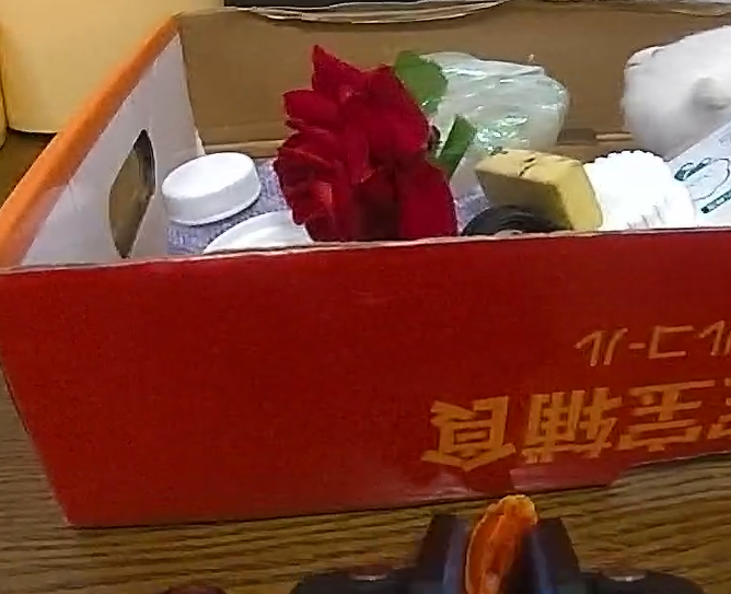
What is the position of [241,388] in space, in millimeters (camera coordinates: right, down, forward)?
(-24, 17, 156)

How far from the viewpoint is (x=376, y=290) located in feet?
0.473

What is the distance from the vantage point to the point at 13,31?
1.292 ft

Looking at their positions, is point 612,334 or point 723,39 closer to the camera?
point 612,334

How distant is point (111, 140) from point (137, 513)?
11.1 centimetres

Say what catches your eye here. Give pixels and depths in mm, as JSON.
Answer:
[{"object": "small orange petal", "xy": [492, 547], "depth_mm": 143}, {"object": "red cardboard box", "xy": [569, 361], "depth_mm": 156}]

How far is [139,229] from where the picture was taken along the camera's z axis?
0.836 feet

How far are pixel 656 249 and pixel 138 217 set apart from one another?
169mm

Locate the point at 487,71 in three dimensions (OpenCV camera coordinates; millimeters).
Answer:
(41, -80, 280)

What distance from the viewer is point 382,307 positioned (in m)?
0.146

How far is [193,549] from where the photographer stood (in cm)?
17.4

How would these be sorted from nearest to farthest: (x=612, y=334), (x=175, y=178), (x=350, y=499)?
(x=612, y=334), (x=350, y=499), (x=175, y=178)

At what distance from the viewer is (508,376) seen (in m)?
0.157

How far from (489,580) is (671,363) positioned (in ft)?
0.191

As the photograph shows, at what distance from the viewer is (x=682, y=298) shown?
5.84 inches

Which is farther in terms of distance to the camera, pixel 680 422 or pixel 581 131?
pixel 581 131

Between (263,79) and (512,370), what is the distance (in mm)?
232

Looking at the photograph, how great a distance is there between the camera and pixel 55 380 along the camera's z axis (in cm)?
15.4
